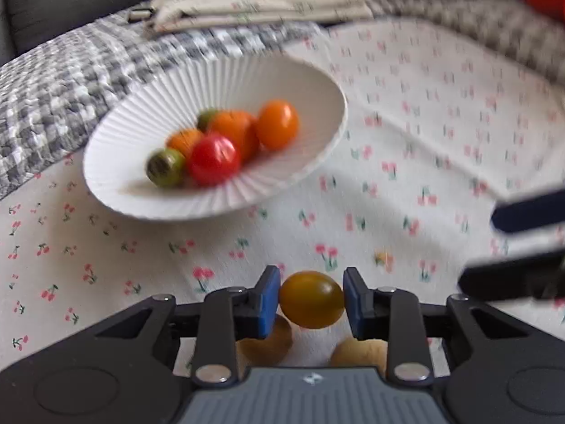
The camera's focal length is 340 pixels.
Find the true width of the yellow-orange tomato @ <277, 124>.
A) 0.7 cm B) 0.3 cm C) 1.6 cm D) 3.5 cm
D) 3.5 cm
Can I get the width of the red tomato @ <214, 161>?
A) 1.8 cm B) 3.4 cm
B) 3.4 cm
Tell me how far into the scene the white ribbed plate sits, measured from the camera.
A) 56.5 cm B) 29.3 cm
B) 29.3 cm
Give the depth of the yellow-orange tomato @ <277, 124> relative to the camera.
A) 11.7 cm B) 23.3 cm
B) 23.3 cm
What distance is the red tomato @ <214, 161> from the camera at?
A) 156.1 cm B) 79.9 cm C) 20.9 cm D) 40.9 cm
C) 20.9 cm
